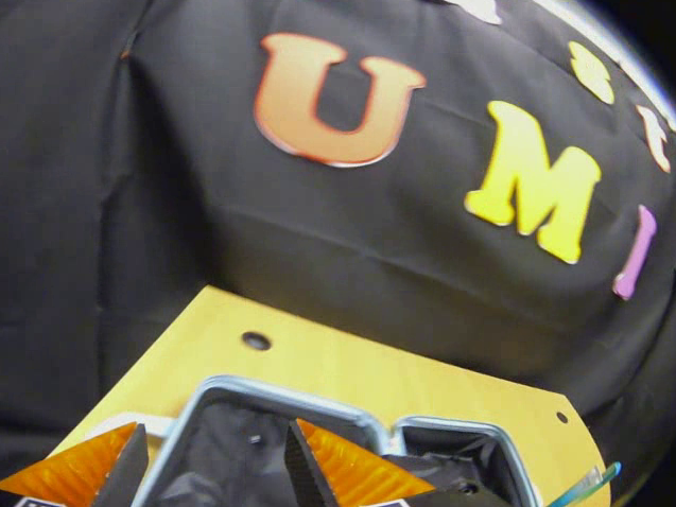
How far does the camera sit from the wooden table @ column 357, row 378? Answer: Looks like 49.1 cm.
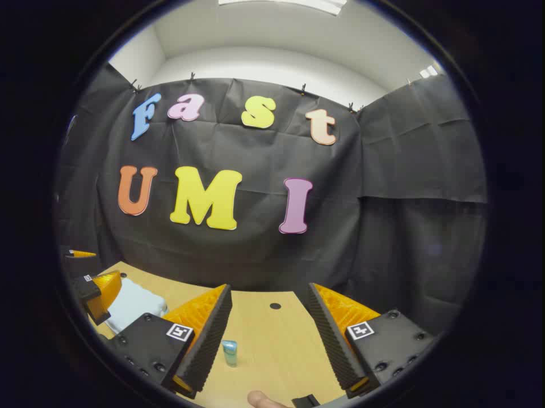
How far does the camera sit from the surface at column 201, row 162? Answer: Looks like 84.4 cm.
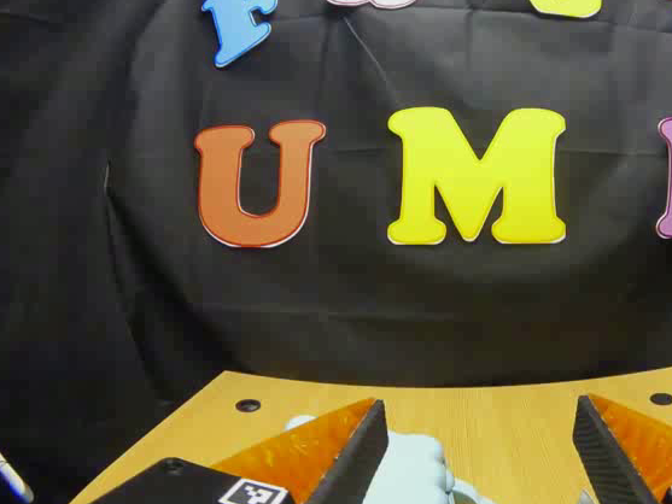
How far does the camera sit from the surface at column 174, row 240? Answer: Looks like 87.0 cm.
